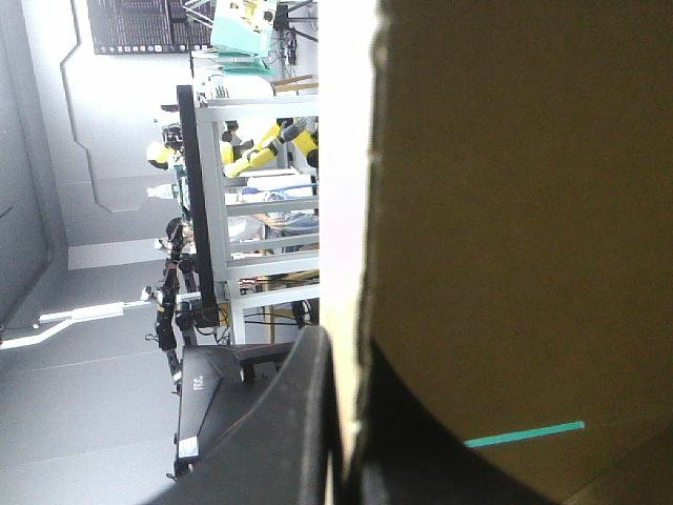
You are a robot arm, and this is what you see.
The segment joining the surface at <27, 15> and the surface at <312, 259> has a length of 13 ft.
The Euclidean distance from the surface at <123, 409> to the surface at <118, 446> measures 1 ft.
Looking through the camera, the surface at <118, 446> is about 11 ft away.
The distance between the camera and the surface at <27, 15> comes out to 15 ft.
